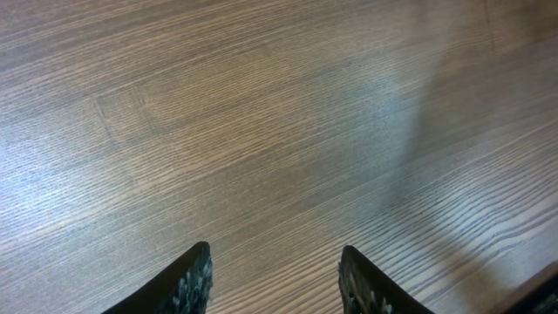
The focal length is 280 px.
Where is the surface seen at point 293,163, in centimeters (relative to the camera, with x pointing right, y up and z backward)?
(1.4, -0.6, -30.7)

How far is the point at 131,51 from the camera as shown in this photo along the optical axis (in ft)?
0.854

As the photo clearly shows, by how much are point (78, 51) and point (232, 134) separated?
0.504ft

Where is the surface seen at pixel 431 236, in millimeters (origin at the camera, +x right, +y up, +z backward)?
(195, -102, -362)

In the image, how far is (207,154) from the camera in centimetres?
28.2

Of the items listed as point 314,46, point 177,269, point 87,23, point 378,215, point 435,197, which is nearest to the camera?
point 177,269

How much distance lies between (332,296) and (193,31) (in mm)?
323

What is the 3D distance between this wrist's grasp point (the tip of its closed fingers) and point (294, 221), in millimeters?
218

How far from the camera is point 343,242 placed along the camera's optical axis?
1.073 ft

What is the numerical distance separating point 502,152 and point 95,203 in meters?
0.501

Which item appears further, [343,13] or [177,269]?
[343,13]

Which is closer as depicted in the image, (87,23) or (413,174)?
(87,23)

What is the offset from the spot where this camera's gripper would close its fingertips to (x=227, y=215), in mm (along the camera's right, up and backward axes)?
(-53, -25, -194)

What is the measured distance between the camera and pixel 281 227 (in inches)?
12.03

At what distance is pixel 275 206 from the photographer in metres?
0.303

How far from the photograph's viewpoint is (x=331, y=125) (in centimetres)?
31.8

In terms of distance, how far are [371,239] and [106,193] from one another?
288mm

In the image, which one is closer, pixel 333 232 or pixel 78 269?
pixel 78 269

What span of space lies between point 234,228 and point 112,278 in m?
0.120

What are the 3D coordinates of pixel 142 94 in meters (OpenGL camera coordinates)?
(-0.129, 0.059, -0.264)

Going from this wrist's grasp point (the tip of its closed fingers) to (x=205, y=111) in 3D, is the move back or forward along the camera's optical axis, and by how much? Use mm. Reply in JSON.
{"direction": "forward", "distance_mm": 185}

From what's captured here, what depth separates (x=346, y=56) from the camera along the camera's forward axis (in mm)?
321

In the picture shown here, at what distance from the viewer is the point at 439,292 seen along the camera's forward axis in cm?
37.0

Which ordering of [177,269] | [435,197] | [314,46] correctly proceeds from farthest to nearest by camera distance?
[435,197], [314,46], [177,269]

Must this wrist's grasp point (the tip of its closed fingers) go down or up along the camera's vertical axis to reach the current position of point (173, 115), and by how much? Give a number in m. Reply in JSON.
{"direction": "up", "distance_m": 0.074}

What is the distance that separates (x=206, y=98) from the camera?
28.0 cm

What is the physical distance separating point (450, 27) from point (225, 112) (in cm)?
30.9
